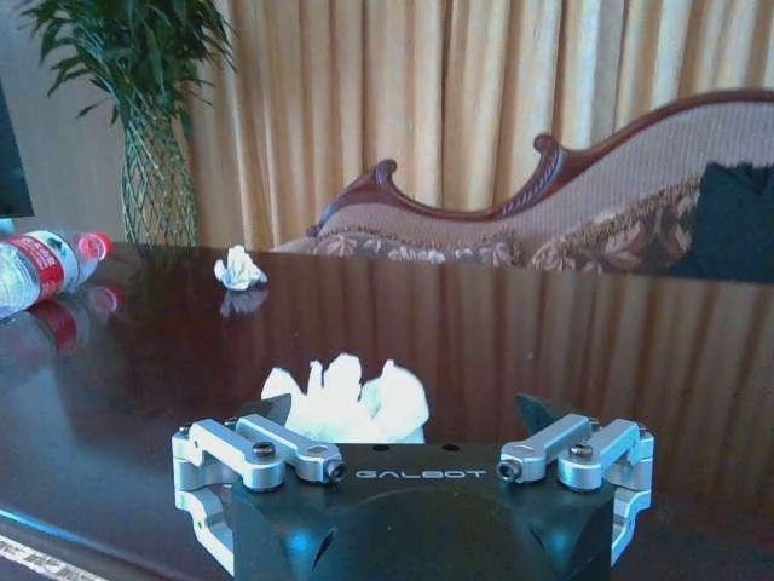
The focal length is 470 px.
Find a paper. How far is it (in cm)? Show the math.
Pixel: (240, 272)
Opposite edges: (224, 284), (252, 262)
Size in pixels = √((252 - 224)² + (284 - 262)²) = 36 px
Physical size ≈ 3.7 cm
Depth = focal length × physical size / size in pixels = 470 × 3.7 / 36 = 48.3 cm
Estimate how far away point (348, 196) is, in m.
1.803
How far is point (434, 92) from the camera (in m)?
2.060
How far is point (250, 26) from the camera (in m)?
2.285
